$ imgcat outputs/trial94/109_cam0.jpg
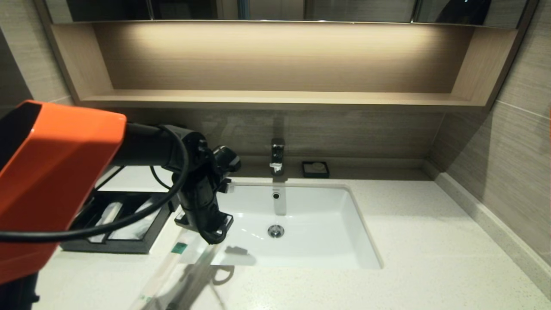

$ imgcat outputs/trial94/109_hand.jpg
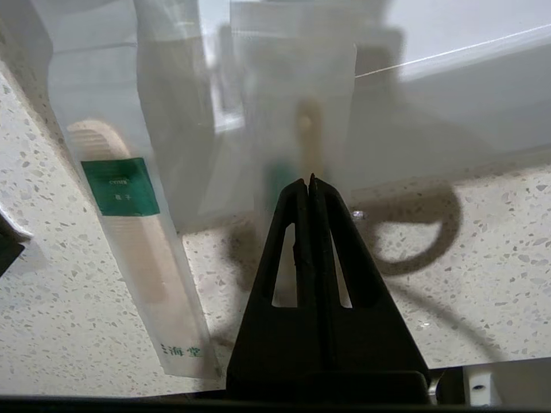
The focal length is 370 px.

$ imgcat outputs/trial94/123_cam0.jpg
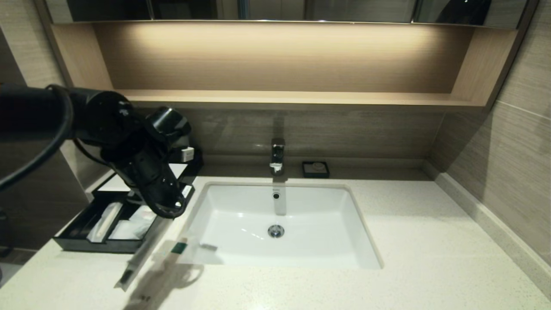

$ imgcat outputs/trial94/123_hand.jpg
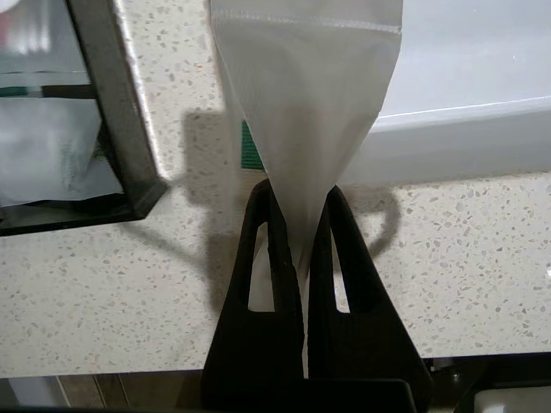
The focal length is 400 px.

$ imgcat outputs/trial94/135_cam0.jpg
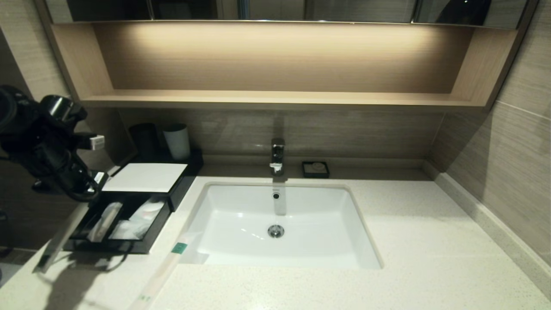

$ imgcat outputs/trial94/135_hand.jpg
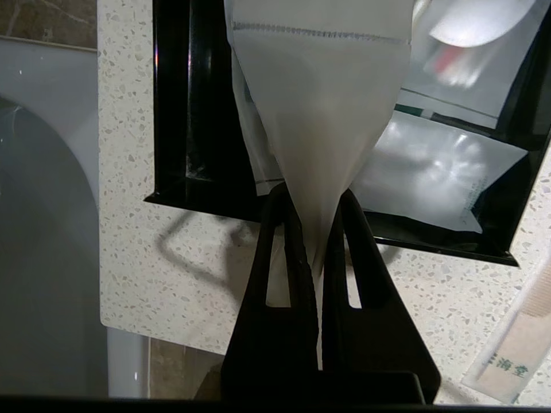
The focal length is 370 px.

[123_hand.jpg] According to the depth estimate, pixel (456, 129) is 22 cm from the camera.
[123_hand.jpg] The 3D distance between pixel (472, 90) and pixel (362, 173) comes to 7 cm.
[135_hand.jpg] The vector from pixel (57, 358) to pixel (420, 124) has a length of 124 cm.
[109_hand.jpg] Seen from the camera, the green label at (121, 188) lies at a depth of 16 cm.
